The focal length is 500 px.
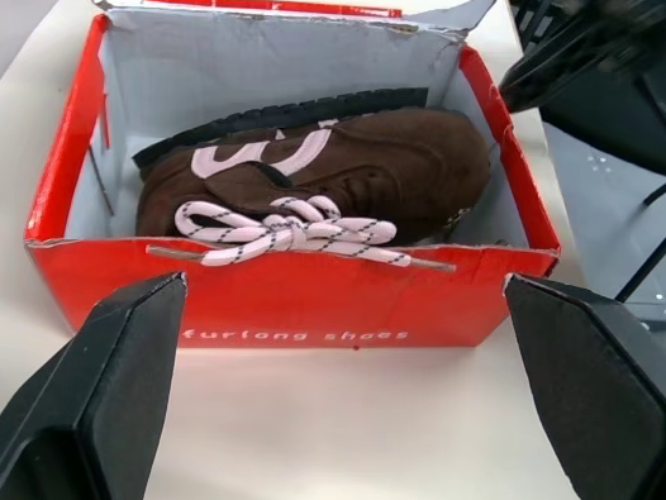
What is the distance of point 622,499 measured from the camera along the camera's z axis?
6.9cm

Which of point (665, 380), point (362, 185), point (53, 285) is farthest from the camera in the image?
point (362, 185)

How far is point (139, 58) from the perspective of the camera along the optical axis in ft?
0.845

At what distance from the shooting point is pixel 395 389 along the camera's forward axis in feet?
0.767

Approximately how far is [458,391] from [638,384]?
0.181 m

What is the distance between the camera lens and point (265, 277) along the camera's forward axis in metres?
0.186

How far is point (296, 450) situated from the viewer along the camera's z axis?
209mm

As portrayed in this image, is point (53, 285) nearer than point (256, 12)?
Yes

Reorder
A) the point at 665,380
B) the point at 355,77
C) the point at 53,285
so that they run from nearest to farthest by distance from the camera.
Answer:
the point at 665,380
the point at 53,285
the point at 355,77

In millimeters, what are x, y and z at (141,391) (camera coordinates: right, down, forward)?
(-29, 21, 73)

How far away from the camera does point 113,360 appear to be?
2.58 inches

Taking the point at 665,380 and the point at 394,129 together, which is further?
the point at 394,129

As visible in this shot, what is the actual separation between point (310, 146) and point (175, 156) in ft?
0.205

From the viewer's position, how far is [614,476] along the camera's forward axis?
7.0cm

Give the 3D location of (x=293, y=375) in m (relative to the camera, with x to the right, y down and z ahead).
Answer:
(-0.018, 0.058, 0.228)

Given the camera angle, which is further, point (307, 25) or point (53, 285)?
point (307, 25)

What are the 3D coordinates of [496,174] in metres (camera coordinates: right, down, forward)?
(0.077, -0.036, 0.242)

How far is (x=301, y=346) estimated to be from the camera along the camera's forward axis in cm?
23.5

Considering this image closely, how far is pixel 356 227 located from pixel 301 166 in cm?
5.8

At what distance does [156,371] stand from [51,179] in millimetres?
125

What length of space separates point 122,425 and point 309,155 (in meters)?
0.171

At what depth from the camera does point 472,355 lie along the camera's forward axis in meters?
0.253

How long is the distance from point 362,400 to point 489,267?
0.277ft
